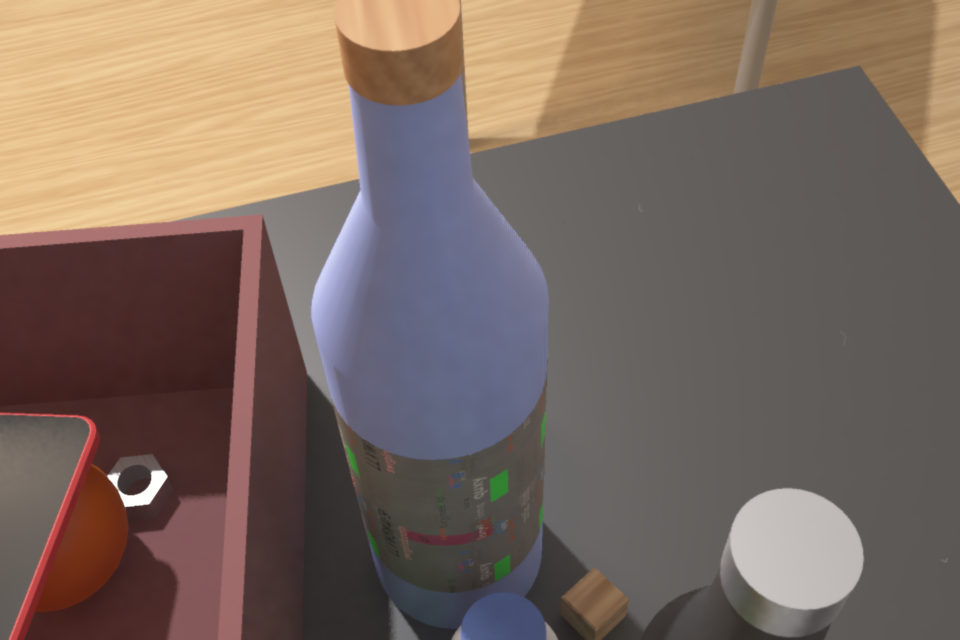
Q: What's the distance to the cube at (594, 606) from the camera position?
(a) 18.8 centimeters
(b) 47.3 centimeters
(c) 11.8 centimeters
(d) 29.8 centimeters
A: (b) 47.3 centimeters
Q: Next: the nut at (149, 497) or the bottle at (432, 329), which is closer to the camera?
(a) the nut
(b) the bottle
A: (b) the bottle
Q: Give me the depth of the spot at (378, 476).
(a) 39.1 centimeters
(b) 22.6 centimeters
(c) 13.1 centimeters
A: (a) 39.1 centimeters
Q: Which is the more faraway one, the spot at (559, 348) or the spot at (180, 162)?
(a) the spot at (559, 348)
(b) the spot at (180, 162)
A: (b) the spot at (180, 162)
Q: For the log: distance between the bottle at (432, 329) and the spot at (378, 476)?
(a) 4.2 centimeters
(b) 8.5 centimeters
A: (b) 8.5 centimeters
